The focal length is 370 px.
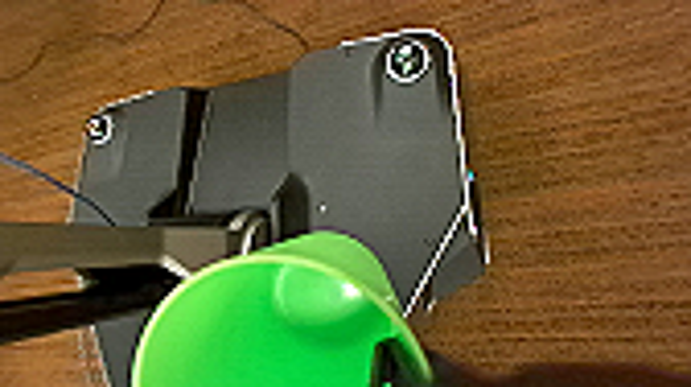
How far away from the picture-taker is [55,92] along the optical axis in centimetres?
104.9

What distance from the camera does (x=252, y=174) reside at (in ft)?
1.833

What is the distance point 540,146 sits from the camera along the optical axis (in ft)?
1.854

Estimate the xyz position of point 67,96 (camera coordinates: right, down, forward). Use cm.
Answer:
(-75.6, -26.5, 101.4)

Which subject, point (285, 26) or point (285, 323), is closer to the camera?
point (285, 323)

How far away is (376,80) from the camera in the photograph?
495mm

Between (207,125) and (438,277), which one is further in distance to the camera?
(207,125)

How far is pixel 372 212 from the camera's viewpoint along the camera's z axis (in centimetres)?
45.3

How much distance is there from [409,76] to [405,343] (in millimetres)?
409

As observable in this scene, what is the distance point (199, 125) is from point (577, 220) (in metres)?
0.612

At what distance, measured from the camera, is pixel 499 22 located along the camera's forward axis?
0.623m

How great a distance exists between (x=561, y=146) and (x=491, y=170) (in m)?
0.122

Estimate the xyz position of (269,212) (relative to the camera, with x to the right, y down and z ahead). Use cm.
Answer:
(-9.7, 2.4, 48.1)

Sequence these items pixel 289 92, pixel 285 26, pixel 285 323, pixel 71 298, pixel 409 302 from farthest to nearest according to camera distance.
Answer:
pixel 285 26 > pixel 289 92 > pixel 409 302 > pixel 71 298 > pixel 285 323

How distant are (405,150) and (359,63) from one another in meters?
0.144

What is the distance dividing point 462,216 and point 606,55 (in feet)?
1.422

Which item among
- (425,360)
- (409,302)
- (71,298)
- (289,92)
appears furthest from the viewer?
(289,92)

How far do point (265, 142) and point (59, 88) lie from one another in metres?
0.851

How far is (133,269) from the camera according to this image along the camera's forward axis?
374mm

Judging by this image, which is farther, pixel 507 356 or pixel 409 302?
pixel 507 356

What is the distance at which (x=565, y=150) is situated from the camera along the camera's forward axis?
1.866 feet

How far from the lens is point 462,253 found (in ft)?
1.464

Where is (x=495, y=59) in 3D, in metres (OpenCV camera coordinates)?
(0.245, -0.218, 0.603)
